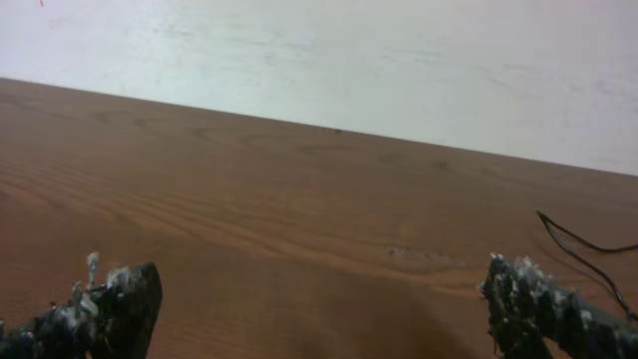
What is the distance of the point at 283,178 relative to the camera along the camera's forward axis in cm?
46.0

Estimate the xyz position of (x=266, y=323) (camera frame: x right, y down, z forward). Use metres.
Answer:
(-0.041, 0.121, 0.267)

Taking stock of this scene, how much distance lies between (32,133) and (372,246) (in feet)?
1.845

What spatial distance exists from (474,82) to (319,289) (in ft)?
1.423

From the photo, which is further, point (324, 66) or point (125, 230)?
point (324, 66)

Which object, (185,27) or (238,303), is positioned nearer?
(238,303)

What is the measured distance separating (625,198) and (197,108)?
0.746 m

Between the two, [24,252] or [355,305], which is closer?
[355,305]

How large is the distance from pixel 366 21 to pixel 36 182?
519mm

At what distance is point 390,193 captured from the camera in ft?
1.463

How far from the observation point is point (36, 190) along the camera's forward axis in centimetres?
39.1

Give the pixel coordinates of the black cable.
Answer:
(563, 231)

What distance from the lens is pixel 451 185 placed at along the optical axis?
1.562ft

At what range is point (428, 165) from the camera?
0.525 m

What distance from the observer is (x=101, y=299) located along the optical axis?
0.073 m

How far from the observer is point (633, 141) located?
530 millimetres

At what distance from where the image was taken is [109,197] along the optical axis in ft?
1.280

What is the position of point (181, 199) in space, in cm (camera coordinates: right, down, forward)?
(-16.6, 2.7, 39.9)
